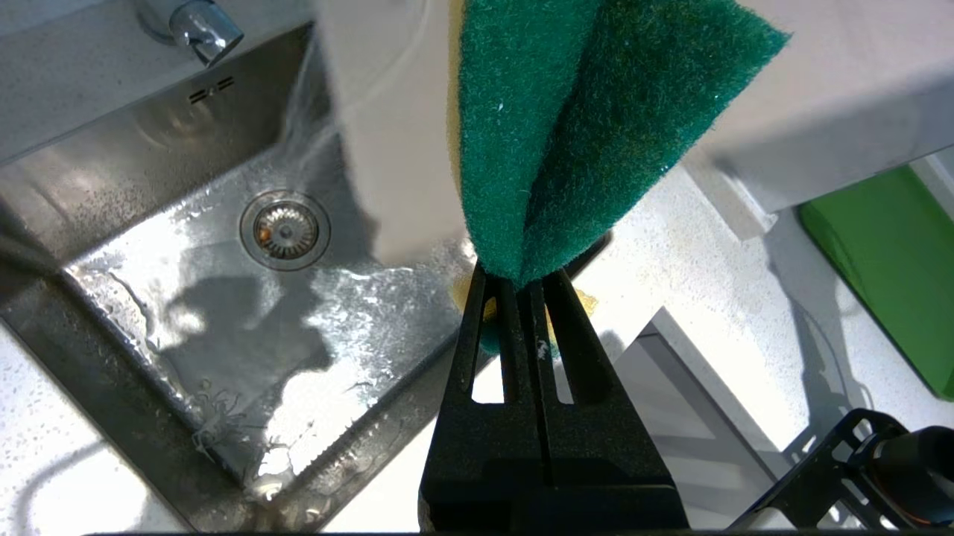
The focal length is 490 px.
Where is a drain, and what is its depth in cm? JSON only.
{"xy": [286, 225], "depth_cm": 65.4}
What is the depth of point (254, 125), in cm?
59.7
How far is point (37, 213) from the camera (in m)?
0.457
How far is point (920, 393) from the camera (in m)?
0.669
